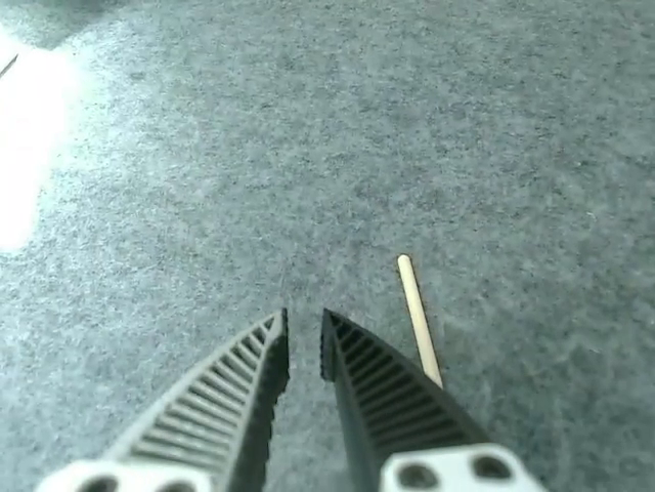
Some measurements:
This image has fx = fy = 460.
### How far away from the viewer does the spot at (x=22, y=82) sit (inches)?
11.4 in.

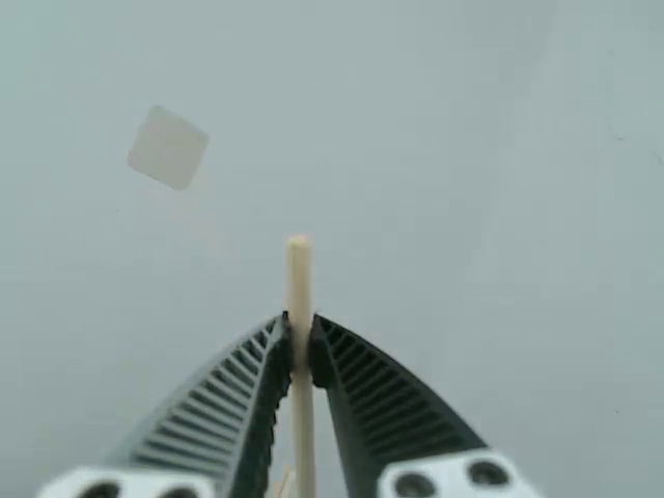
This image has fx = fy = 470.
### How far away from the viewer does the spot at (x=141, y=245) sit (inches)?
15.8 in.

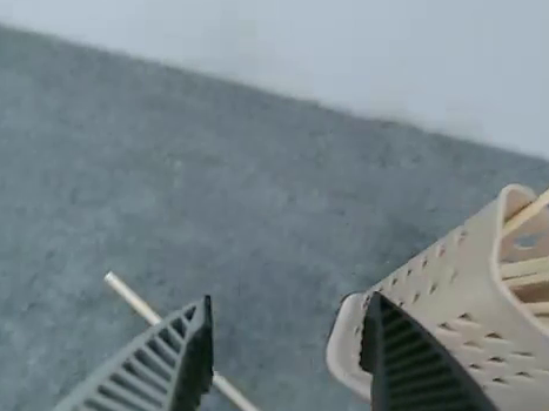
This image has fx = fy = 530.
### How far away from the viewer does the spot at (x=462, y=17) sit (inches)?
17.2 in.

